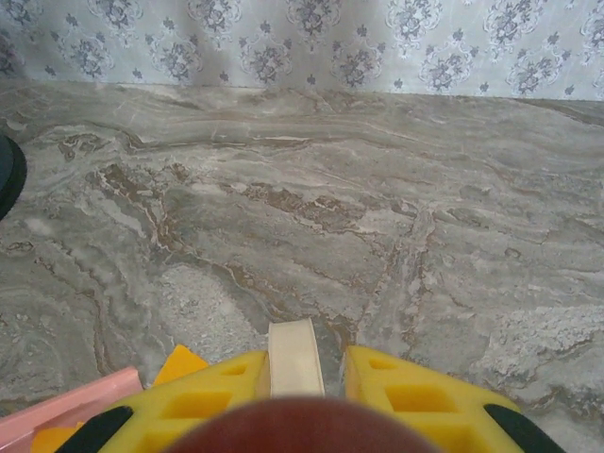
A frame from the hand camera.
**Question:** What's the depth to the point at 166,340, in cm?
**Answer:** The z-distance from the camera to the point at 166,340 is 27.3cm.

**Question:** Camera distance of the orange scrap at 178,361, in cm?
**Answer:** The orange scrap at 178,361 appears at a camera distance of 25.9cm.

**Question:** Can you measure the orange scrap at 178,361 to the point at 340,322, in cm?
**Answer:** distance from the orange scrap at 178,361 to the point at 340,322 is roughly 12.1cm

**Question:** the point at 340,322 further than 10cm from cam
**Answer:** yes

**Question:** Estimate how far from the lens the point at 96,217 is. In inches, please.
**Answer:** Relative to the camera, the point at 96,217 sits at a depth of 13.6in.

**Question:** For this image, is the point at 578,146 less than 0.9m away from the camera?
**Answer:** yes

